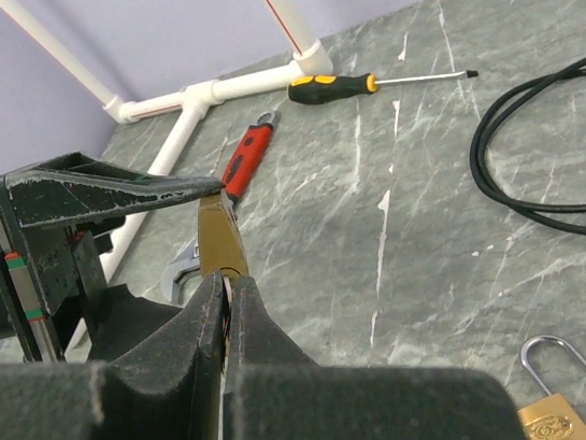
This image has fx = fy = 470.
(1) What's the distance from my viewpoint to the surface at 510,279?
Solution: 32.0 centimeters from the camera.
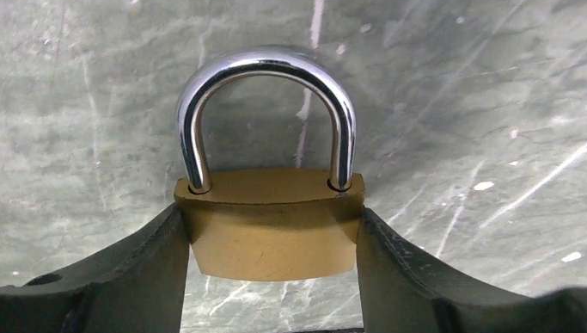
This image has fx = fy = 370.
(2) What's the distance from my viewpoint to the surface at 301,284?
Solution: 20.2 centimeters from the camera.
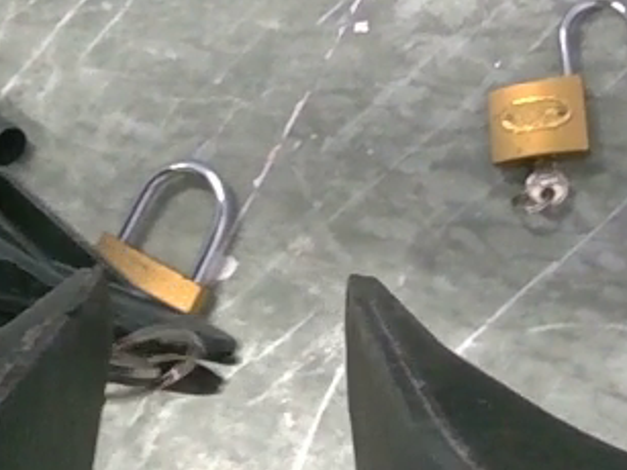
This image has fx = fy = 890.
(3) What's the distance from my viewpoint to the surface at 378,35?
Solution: 39.6 centimeters from the camera.
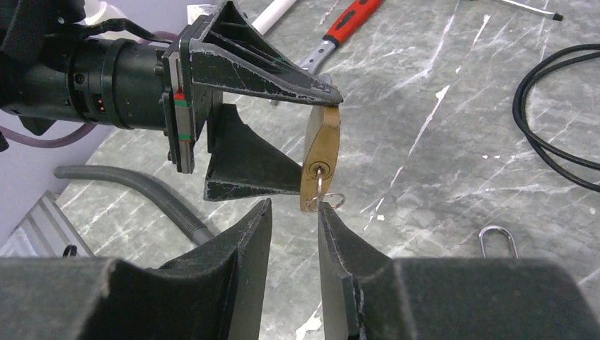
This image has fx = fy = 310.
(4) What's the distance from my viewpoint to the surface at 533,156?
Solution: 29.4 centimeters from the camera.
